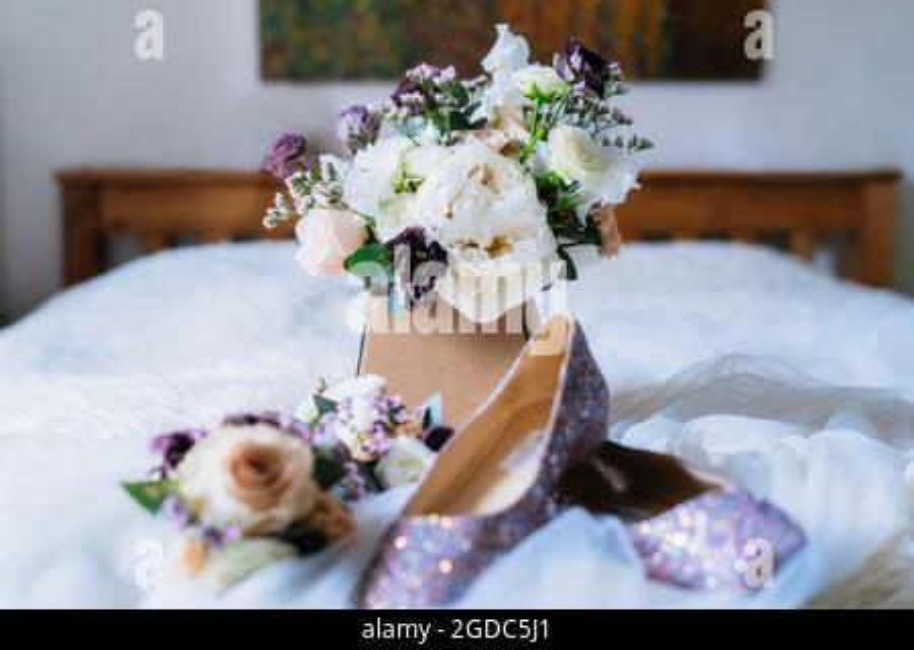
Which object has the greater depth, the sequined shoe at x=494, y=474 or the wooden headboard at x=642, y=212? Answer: wooden headboard
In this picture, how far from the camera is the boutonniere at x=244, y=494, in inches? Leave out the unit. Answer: 38
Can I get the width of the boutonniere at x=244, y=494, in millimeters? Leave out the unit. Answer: 122
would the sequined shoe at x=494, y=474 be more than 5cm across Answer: Yes
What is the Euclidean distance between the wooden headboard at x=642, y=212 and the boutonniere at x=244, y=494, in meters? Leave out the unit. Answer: 1.92
